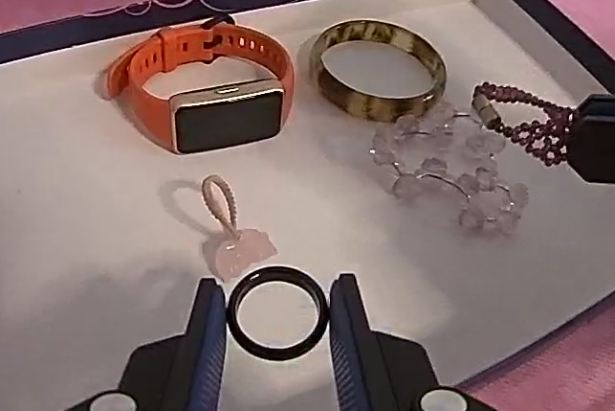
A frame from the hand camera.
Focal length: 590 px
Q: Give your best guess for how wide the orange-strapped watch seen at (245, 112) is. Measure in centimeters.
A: approx. 6.7 cm
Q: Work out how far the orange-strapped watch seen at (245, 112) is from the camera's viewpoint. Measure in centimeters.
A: approx. 21.6 cm
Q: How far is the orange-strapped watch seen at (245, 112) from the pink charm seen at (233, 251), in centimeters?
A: approx. 5.3 cm
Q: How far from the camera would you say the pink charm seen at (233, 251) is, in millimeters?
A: approx. 190 mm
